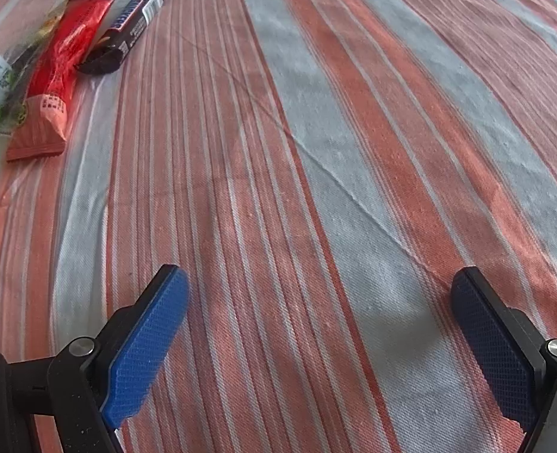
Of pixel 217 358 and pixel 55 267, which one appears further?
pixel 55 267

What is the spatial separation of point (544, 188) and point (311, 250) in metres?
0.10

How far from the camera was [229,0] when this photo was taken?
225 mm

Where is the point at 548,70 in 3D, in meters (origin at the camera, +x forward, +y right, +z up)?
(0.164, 0.164, 0.090)

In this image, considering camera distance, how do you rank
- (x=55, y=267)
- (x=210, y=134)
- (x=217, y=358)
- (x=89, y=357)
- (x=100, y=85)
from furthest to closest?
(x=100, y=85) → (x=210, y=134) → (x=55, y=267) → (x=217, y=358) → (x=89, y=357)

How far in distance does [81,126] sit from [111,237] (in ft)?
0.25

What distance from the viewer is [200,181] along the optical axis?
0.15 metres

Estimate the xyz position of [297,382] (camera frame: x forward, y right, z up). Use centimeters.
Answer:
(10.7, 0.5, -4.8)

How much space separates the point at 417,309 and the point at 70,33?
225mm

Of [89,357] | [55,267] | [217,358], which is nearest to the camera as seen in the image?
[89,357]

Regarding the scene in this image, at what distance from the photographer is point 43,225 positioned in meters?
0.14

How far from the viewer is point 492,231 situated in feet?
0.40

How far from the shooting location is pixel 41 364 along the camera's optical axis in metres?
0.07

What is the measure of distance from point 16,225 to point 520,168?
234mm

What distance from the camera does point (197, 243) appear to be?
13.4cm

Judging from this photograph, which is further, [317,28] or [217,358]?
[317,28]

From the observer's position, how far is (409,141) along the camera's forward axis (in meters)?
0.15

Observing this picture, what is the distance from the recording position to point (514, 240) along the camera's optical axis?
0.12 metres

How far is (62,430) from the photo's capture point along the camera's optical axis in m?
0.05

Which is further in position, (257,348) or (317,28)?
(317,28)

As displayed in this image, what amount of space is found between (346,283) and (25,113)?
17.5 cm

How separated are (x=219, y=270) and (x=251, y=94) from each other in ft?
0.29

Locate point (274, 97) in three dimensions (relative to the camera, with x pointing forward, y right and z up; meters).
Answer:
(0.168, -0.002, 0.061)
